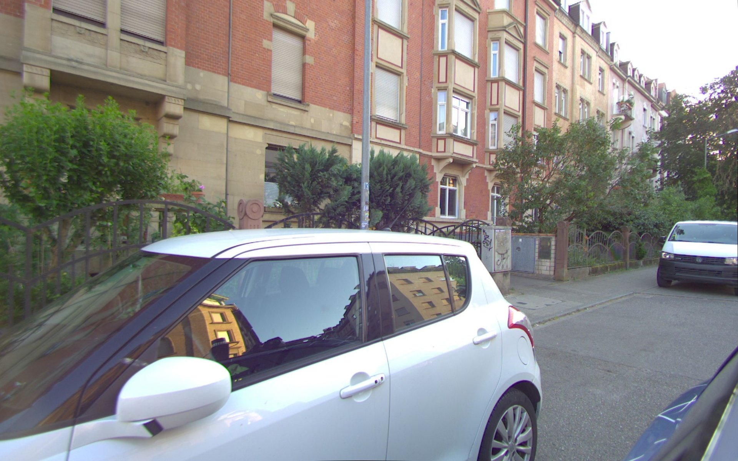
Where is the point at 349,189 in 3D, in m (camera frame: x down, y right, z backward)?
(-0.56, -0.24, -6.06)

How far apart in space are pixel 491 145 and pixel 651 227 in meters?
9.05

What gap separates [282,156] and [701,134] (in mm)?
37444

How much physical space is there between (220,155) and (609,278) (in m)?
12.2

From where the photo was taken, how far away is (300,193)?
19.3 feet

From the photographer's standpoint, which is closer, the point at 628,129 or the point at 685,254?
the point at 685,254

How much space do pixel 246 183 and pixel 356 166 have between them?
5724 millimetres

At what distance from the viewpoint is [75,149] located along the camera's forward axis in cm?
381

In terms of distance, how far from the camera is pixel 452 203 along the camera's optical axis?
18719mm

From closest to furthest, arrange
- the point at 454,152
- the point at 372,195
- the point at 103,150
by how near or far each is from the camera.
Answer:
the point at 103,150 → the point at 372,195 → the point at 454,152

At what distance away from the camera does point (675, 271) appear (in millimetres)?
10586

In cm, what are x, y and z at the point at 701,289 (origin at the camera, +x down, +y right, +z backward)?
(168, 935, -1058)

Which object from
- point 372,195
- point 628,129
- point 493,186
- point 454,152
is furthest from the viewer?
point 628,129

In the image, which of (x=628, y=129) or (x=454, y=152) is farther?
(x=628, y=129)

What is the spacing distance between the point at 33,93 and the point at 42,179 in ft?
2.69

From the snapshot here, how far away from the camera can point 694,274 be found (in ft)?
33.5

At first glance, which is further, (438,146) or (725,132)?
(725,132)

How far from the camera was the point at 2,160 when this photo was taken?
3.74 metres

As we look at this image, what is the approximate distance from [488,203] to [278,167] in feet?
51.5

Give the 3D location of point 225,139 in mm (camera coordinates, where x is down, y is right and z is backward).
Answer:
(-2288, -3804, -10472)

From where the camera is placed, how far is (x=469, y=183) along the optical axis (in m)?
18.6

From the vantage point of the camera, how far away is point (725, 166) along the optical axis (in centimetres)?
2901

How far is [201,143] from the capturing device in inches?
397
